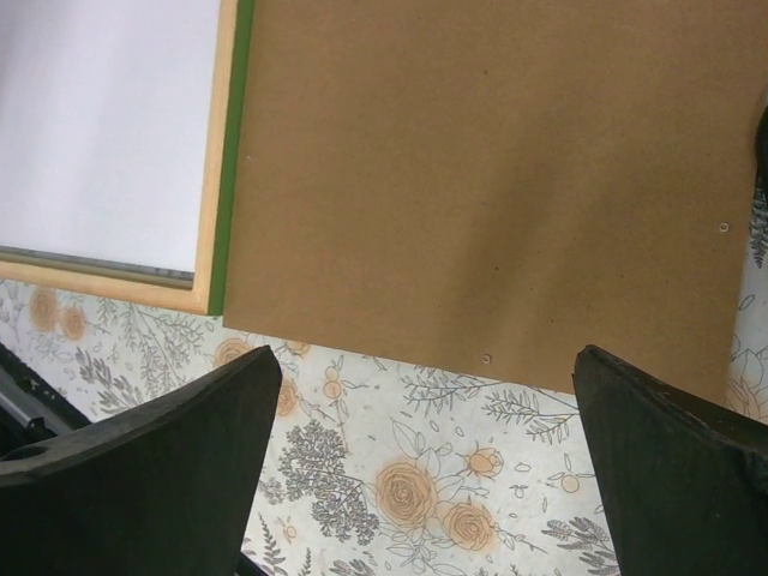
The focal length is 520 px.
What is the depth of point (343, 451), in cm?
32.5
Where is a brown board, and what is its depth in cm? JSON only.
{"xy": [495, 186], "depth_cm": 28.5}
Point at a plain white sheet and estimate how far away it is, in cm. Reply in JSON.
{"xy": [95, 66], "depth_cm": 41.3}
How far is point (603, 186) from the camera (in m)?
0.263
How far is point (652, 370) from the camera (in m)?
0.254
